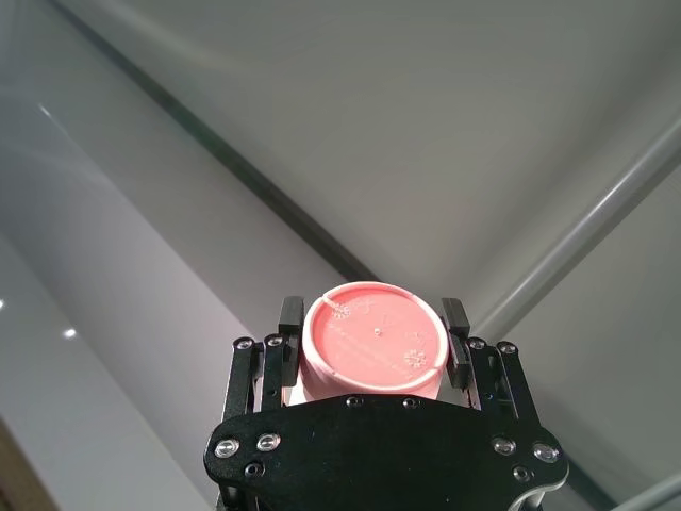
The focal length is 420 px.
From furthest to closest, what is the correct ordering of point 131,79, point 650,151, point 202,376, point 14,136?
point 131,79, point 14,136, point 202,376, point 650,151

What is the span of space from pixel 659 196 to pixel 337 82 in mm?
681

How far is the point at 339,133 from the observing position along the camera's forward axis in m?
1.003

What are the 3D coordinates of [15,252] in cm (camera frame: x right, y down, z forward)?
(-98.0, -2.2, 124.2)

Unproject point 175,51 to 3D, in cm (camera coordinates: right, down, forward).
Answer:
(-49.6, -61.6, 122.9)

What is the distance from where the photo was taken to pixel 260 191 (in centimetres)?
119.9

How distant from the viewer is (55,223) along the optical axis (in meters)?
1.098

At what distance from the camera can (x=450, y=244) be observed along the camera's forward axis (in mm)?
913

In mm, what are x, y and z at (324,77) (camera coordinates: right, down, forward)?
(-45, -431, 985)

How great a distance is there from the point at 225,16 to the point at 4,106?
0.632m

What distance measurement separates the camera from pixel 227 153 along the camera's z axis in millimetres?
1232

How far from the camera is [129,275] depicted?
96.7cm

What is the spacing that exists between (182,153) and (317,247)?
0.471 metres

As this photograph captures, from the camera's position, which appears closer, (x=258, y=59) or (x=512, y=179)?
(x=512, y=179)

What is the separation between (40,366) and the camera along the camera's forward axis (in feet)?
3.521

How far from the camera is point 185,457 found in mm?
1002

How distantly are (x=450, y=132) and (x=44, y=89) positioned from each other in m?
1.044

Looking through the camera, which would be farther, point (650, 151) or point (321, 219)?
point (321, 219)

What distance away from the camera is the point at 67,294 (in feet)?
3.776

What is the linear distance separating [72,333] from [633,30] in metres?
1.434

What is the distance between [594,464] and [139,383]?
3.475 ft

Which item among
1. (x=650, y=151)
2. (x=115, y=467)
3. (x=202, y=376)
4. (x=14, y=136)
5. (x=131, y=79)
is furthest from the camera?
(x=131, y=79)

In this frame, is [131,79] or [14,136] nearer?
[14,136]
